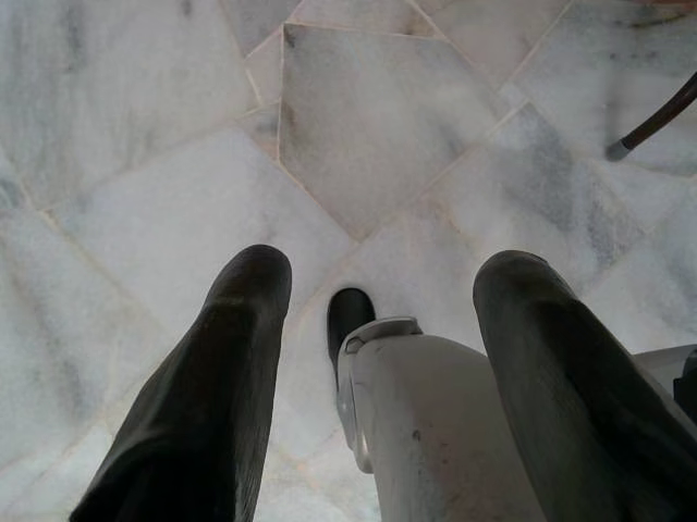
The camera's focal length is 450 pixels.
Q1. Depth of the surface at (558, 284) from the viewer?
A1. 3.4 in.

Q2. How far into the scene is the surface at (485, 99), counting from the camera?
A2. 26.3 in.

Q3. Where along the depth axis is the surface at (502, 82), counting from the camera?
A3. 26.4 in.

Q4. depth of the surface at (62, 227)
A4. 25.4 in.

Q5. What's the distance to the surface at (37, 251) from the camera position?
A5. 25.3 in.

